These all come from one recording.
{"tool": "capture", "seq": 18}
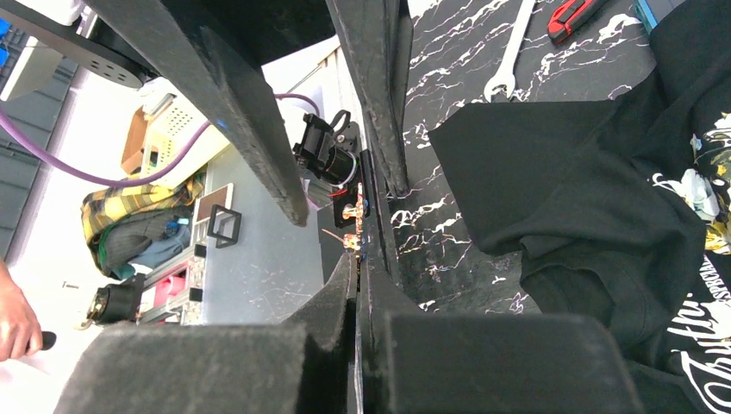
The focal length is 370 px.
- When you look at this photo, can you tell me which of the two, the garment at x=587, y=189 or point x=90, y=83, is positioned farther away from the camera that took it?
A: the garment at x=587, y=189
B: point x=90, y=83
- B
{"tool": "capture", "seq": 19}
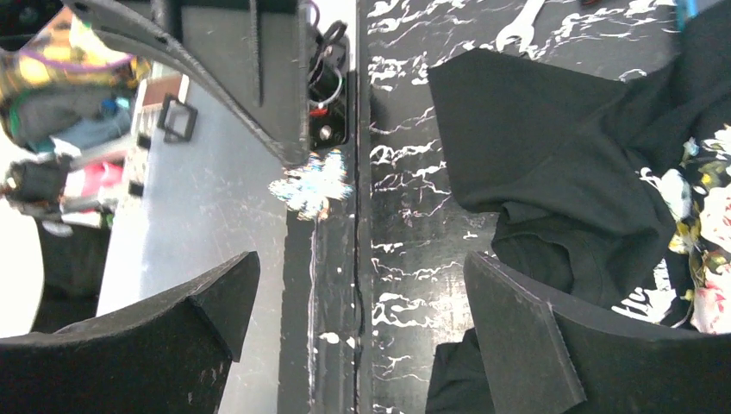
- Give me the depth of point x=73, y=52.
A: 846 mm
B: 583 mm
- A
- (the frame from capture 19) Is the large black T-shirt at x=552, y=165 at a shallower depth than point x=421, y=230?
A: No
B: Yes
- B
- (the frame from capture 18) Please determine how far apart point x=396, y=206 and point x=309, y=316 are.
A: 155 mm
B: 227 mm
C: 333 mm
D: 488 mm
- D
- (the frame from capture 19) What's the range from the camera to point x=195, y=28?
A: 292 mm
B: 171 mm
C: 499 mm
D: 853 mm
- B
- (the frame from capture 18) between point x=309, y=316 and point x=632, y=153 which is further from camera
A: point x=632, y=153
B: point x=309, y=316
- A
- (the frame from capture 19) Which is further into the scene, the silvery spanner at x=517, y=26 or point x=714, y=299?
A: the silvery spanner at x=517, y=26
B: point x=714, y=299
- A
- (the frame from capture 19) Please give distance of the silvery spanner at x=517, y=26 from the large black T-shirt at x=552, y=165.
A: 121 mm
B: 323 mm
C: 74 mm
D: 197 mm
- D
